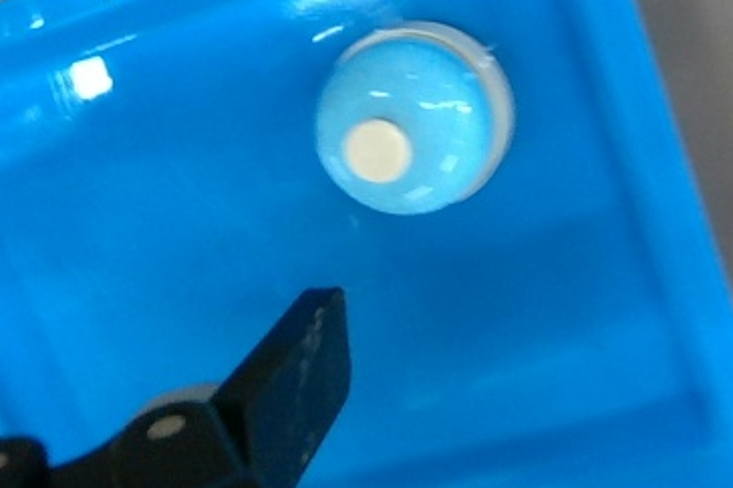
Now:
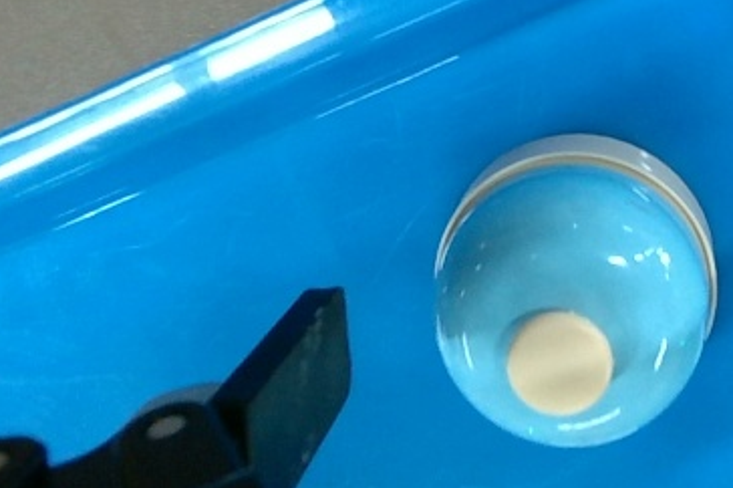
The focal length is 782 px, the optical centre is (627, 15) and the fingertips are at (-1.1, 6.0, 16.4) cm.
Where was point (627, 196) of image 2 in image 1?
[445, 65]
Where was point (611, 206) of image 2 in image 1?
[434, 71]
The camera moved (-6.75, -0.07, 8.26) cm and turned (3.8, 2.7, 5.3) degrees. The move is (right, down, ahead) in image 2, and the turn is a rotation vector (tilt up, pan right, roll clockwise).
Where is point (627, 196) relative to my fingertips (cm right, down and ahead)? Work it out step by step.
Same point in image 1: (445, 65)
Lens distortion: small
With the camera's turn undone = (445, 65) rotated by (-3.8, -2.7, -5.3) degrees = (412, 137)
Disparity in x = 412 − 627 = -215 px
Pixels from centre = 412 − 627 = -215 px
Depth = (focal length × move right − pixels from centre × move ahead) ÷ disparity = (782 × (-6.75) − (-215) × 8.26) ÷ (-215) = (-5278.5 − (-1775.9)) ÷ (-215) = -3502.6 ÷ (-215) = 16.3 cm
Right of the camera = (x − centre x) × depth ÷ focal length = (627 − 627) × 16.3 ÷ 782 = 0.0 cm
Down from the camera = (y − centre y) × depth ÷ focal length = (196 − 15) × 16.3 ÷ 782 = 3.8 cm
From the fingertips = (right, down, depth) − fingertips = (0.0, 3.8, 16.3) − (-1.1, 6.0, 16.4) = (1.1, -2.2, -0.1) cm
Would closing now pinch that exact spot? no
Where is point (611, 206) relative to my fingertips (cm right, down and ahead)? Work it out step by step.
Same point in image 1: (434, 71)
Lens distortion: small
With the camera's turn undone = (434, 71) rotated by (-3.8, -2.7, -5.3) degrees = (401, 144)
Disparity in x = 401 − 611 = -210 px
Pixels from centre = 401 − 627 = -226 px
Depth = (focal length × move right − pixels from centre × move ahead) ÷ disparity = (782 × (-6.75) − (-226) × 8.26) ÷ (-210) = (-5278.5 − (-1866.76)) ÷ (-210) = -3411.74 ÷ (-210) = 16.2 cm
Right of the camera = (x − centre x) × depth ÷ focal length = (611 − 627) × 16.2 ÷ 782 = -0.3 cm
Down from the camera = (y − centre y) × depth ÷ focal length = (206 − 15) × 16.2 ÷ 782 = 4.0 cm
From the fingertips = (right, down, depth) − fingertips = (-0.3, 4.0, 16.2) − (-1.1, 6.0, 16.4) = (0.8, -2.0, -0.2) cm
Would closing now pinch that exact spot? no
